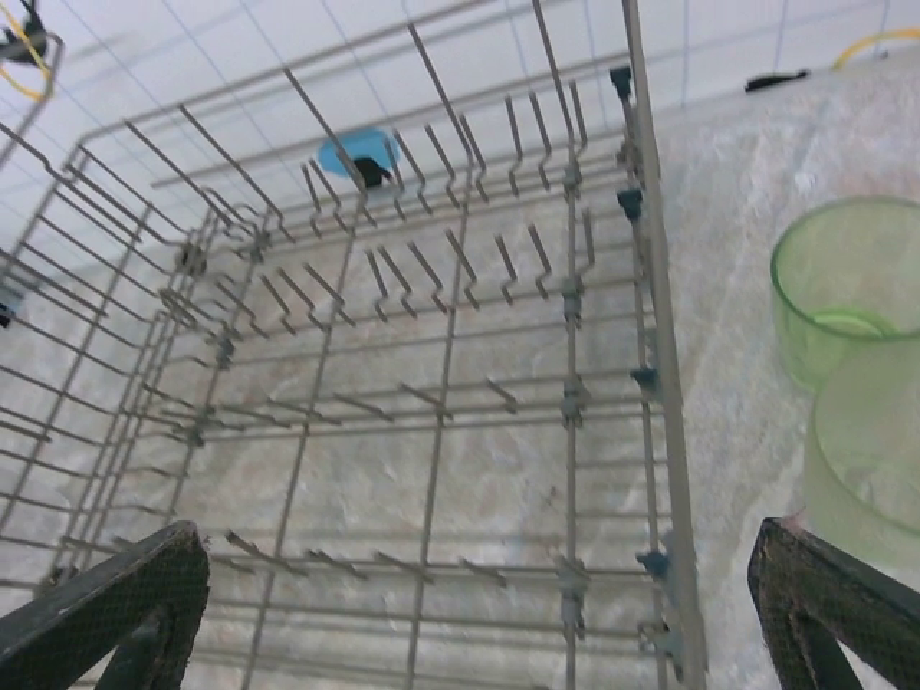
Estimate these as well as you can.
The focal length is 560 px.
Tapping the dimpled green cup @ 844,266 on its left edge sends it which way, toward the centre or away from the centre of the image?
away from the centre
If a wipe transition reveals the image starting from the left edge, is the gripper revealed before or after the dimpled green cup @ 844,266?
before
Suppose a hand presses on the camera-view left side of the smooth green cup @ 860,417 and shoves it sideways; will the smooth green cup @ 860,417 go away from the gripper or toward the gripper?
away from the gripper
